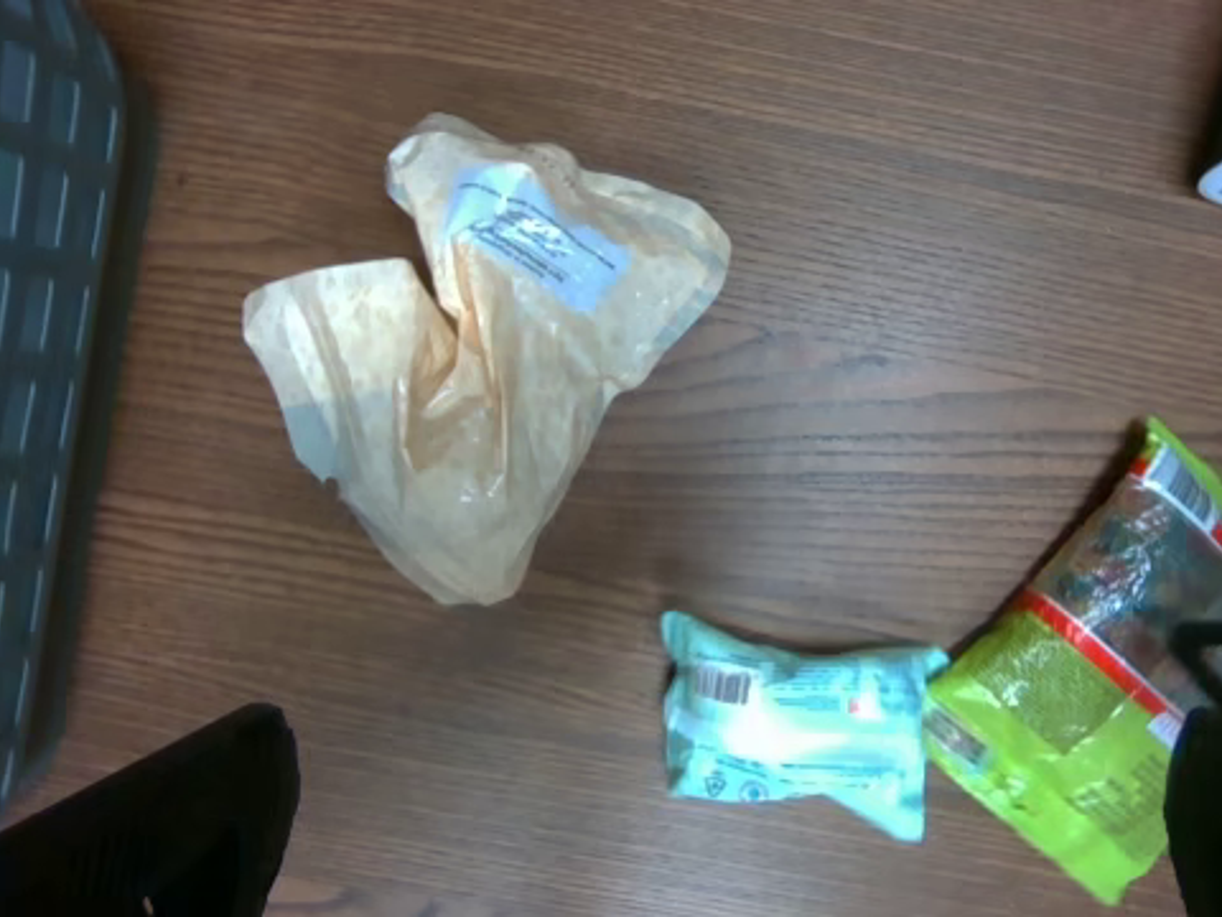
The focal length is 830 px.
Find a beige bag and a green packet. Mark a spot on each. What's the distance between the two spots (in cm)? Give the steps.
Beige bag: pixel (444, 396), depth ≈ 30.3 cm
Green packet: pixel (1065, 696), depth ≈ 36.2 cm
Difference across the image ≈ 28.3 cm
Depth difference = 36.2 - 30.3 = 5.9 cm
Straight-line distance = √(difference across the image² + depth difference²) = √(28.3² + 5.9²) = 28.9 cm
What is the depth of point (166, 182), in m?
0.351
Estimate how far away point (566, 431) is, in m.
0.338
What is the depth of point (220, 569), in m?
0.363
